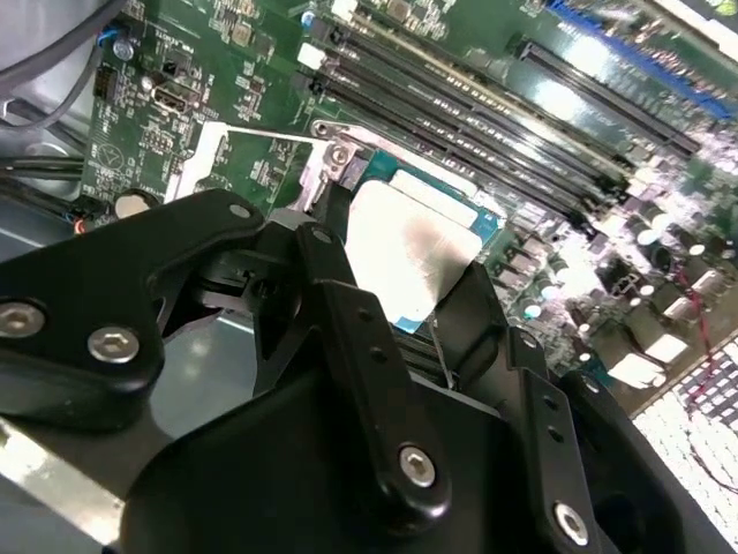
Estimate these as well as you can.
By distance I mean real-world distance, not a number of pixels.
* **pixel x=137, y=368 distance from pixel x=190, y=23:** 174mm.
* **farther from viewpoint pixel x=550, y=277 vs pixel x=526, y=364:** Pixel x=550, y=277.
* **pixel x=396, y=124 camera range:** 200mm.
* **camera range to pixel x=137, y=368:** 61mm.
